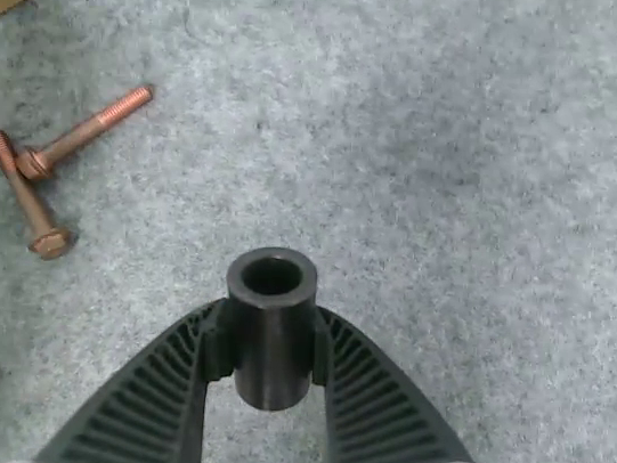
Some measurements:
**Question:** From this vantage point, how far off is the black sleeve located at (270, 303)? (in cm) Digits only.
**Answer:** 10.7

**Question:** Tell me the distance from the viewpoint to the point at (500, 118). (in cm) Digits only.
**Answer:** 26.7

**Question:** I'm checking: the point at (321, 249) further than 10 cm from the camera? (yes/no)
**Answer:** Yes

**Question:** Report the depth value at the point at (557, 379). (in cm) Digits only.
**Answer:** 25.3

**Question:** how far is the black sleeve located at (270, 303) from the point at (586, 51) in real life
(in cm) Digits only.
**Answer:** 24.6

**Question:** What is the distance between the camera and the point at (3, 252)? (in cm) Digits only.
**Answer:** 26.7

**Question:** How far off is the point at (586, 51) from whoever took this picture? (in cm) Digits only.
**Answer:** 26.9

